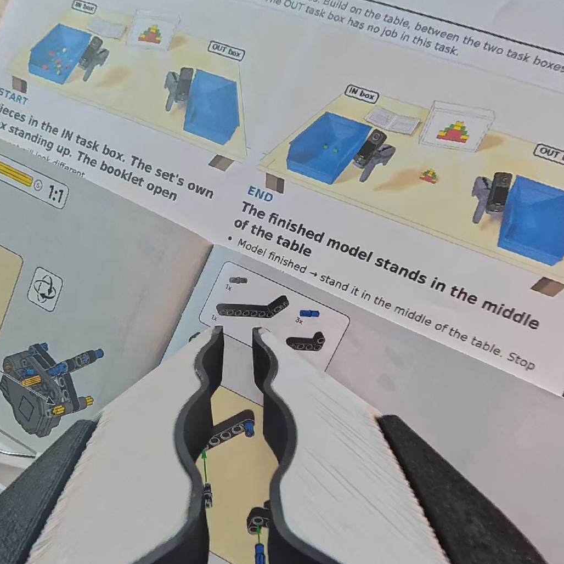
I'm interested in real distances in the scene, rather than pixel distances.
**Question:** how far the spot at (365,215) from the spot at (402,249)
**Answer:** I'd say 2.0cm.

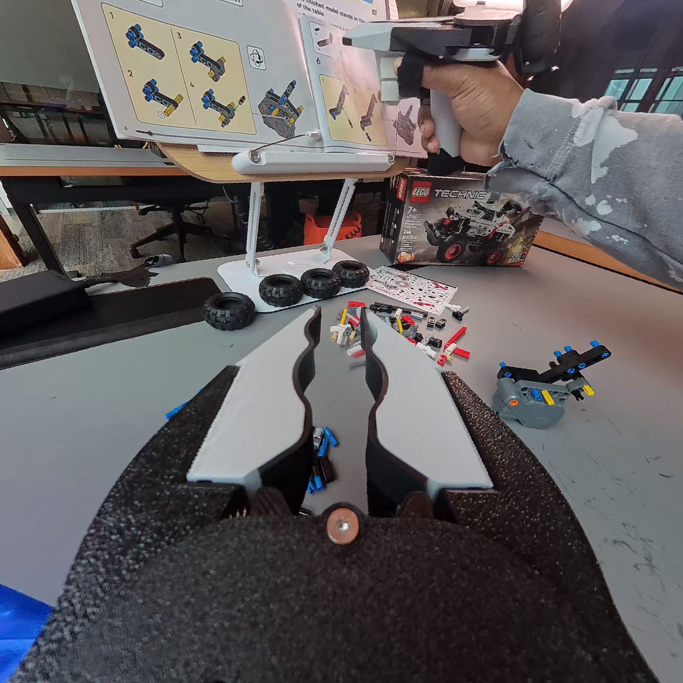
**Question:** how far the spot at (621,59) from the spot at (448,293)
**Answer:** I'd say 517.1cm.

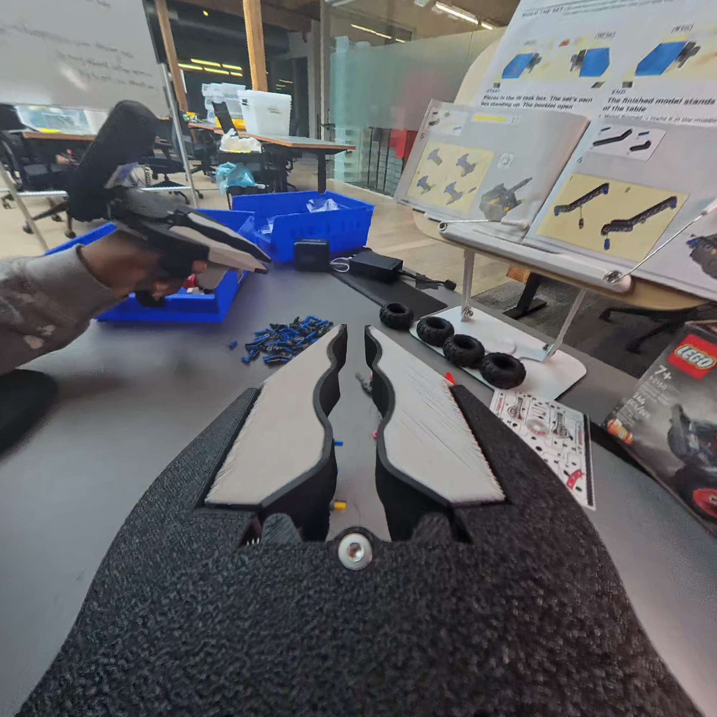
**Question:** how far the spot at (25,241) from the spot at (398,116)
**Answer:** I'd say 473.4cm.

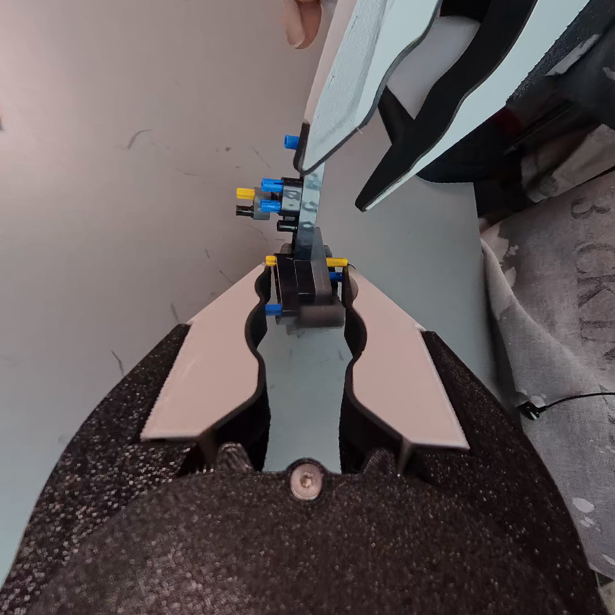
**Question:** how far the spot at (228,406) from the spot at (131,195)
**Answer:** I'd say 14.1cm.

